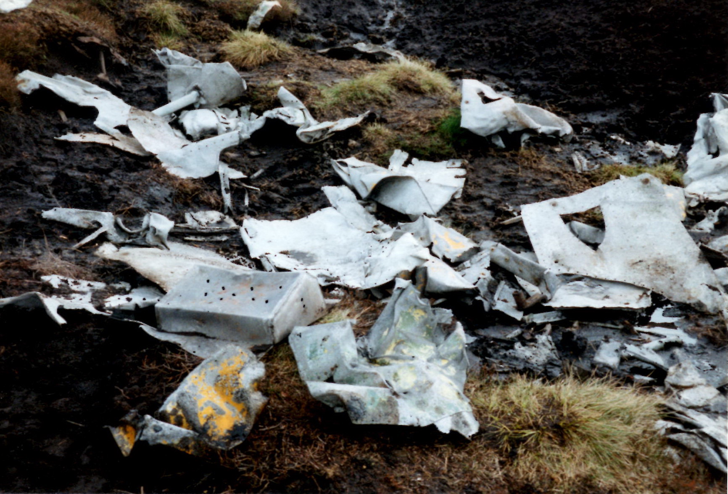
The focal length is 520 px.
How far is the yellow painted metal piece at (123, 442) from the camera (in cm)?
206.6
